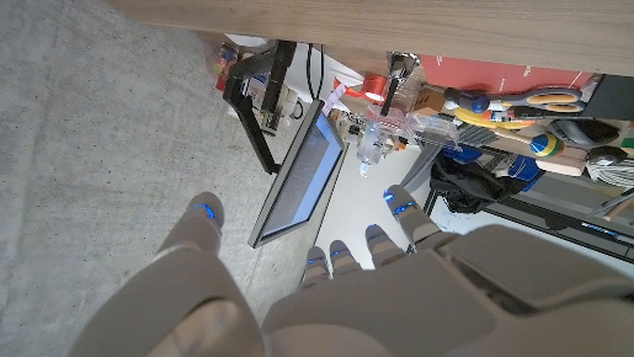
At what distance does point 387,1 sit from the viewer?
361 mm

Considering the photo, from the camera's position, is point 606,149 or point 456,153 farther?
point 456,153

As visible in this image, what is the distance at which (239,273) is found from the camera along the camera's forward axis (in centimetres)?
163.7

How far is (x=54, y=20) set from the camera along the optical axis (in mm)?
666

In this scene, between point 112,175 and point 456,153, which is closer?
point 112,175

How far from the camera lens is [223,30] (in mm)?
644

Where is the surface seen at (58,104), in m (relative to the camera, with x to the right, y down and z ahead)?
(-0.705, -0.185, 0.709)

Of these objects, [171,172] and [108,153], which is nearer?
[108,153]

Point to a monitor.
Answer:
(296,182)

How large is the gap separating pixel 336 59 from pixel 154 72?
607mm

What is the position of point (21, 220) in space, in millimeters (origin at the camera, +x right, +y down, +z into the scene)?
(-832, 110, 699)

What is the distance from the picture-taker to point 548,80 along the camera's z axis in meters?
0.46

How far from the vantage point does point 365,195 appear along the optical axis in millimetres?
2315

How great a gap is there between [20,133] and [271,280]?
1.62 m

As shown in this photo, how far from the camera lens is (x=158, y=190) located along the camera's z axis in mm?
1027

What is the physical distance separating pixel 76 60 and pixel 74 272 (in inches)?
24.61

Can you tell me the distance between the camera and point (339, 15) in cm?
42.6

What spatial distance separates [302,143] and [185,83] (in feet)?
2.04
